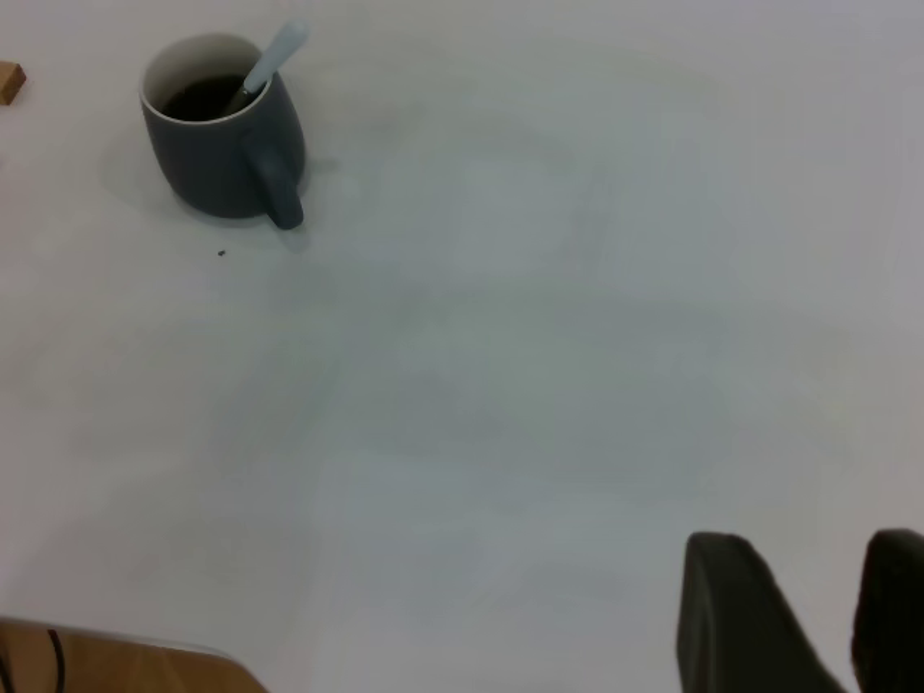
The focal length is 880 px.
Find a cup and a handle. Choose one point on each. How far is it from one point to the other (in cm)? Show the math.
Cup: at (236, 166), depth: about 53.9 cm
Handle: at (277, 186), depth: about 54.9 cm
Gap in the image plane: about 2.6 cm
Depth gap = 54.9 - 53.9 = 1.0 cm
Straight-line distance = sqrt(gap in the image plane^2 + depth gap^2) = sqrt(2.6^2 + 1.0^2) = 2.8 cm
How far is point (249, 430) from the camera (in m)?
0.514
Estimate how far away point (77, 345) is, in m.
0.540
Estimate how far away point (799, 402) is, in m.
0.531
